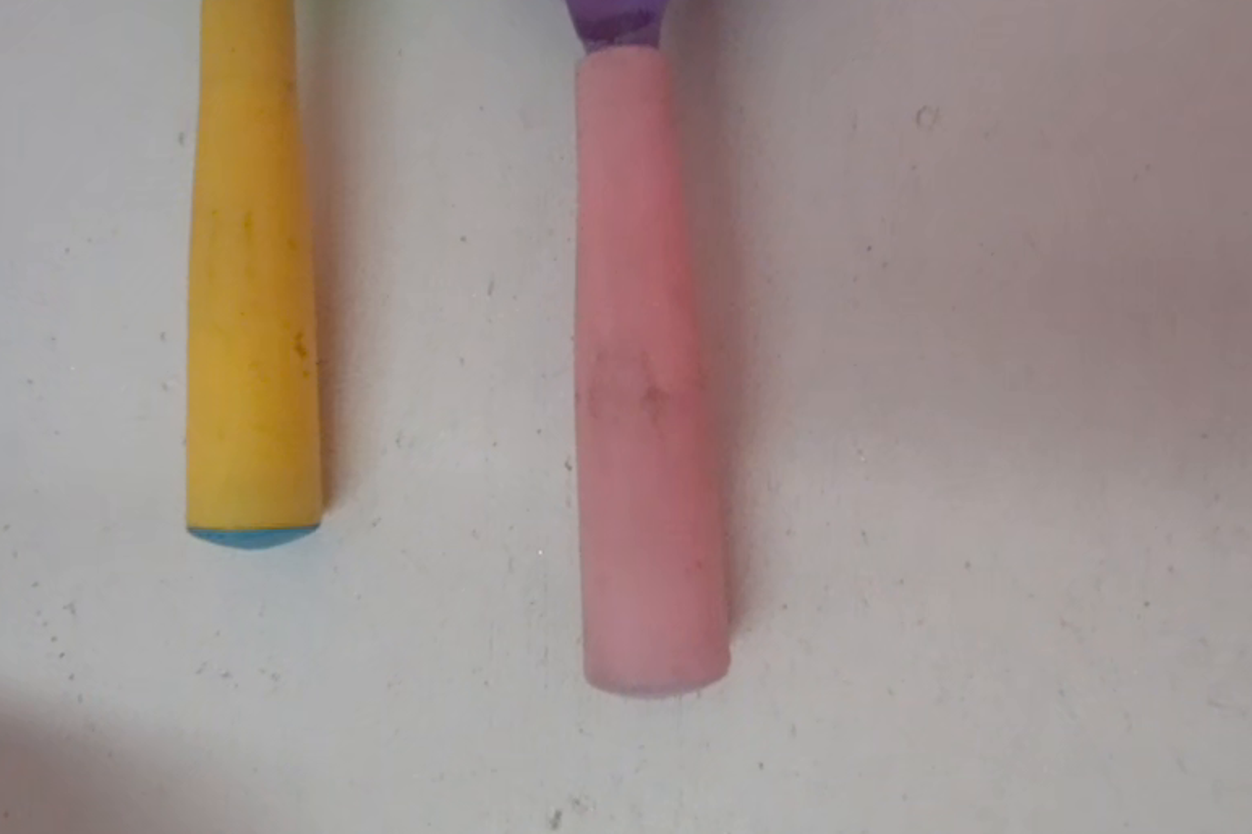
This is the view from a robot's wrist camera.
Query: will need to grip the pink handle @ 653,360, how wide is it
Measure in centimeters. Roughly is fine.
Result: Approx. 2 cm
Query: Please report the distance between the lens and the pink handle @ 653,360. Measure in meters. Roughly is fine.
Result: Approx. 0.18 m
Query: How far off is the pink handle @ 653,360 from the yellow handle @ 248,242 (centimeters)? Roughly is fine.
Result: Approx. 8 cm
